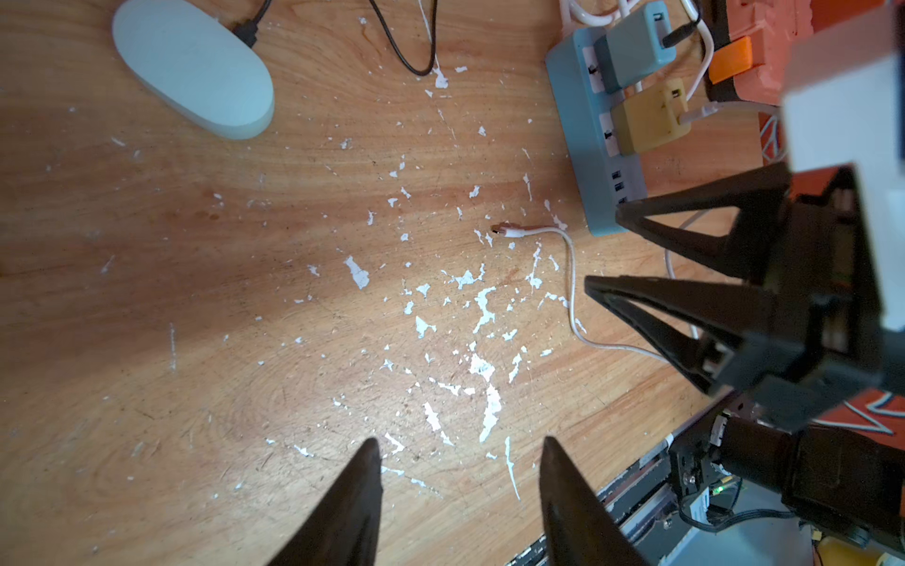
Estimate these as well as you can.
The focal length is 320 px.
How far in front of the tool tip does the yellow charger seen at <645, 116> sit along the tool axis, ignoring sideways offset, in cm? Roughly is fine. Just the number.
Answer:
21
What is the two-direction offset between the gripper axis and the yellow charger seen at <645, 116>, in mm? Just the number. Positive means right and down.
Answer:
[145, -79]
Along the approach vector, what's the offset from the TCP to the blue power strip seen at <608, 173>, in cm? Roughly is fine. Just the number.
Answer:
21
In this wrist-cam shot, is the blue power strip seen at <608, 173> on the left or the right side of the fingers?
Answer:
right
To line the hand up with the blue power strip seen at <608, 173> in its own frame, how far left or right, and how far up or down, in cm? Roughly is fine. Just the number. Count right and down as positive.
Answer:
[13, -4]
